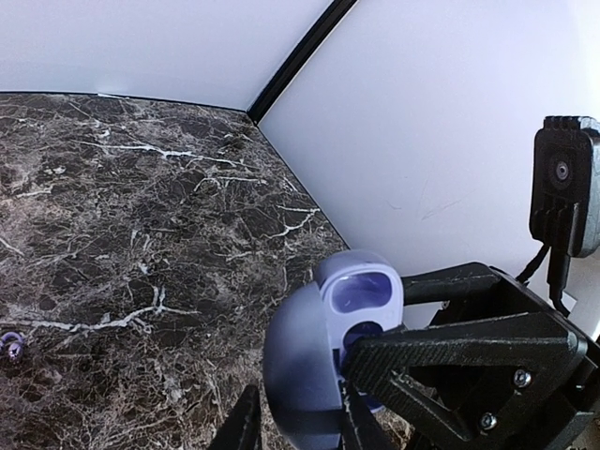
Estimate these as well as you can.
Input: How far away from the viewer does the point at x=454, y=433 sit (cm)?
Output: 5.7 centimeters
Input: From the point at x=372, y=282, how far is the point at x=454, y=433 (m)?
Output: 0.050 meters
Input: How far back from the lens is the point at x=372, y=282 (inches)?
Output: 3.7 inches
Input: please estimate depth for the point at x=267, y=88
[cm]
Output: 73.5 centimeters
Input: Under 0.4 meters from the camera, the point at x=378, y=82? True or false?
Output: false
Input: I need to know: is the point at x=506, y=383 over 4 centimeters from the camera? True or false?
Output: true
